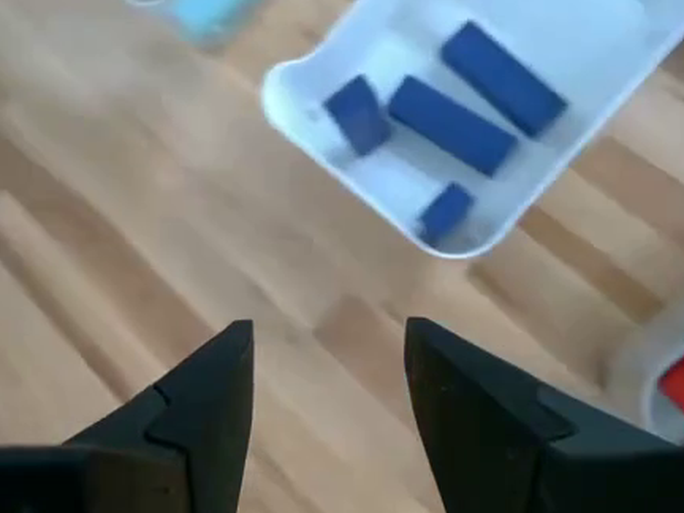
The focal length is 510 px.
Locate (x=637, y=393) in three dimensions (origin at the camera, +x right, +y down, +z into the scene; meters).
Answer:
(0.162, 0.076, 0.301)

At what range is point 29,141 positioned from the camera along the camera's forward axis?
0.37 metres

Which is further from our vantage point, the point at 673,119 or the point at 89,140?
the point at 89,140

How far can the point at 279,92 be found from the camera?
263 mm

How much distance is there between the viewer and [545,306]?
31.0cm

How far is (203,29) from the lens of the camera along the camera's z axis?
0.34m

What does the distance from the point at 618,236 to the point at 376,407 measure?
0.17 m

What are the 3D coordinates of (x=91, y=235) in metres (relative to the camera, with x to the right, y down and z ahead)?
(-0.184, -0.016, 0.358)

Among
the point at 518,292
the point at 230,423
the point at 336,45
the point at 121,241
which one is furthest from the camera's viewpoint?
the point at 121,241

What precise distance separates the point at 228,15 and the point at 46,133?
16.6 centimetres

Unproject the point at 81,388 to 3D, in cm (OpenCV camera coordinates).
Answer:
(-18.8, 9.6, 35.3)

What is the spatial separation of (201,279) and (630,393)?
10.42 inches

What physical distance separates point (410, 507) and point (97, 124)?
0.34 m

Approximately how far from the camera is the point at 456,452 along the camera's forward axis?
0.273 ft

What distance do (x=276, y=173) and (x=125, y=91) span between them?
5.24 inches

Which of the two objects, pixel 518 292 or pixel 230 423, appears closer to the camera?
pixel 230 423

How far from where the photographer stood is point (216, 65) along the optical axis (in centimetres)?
34.9

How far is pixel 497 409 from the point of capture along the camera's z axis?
0.231 ft

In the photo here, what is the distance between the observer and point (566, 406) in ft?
0.23

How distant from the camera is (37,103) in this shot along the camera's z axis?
37.0cm

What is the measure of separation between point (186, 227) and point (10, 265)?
15.0 cm

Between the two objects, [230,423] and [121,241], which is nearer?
[230,423]

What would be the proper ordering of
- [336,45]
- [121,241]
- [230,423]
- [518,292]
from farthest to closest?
[121,241]
[518,292]
[336,45]
[230,423]
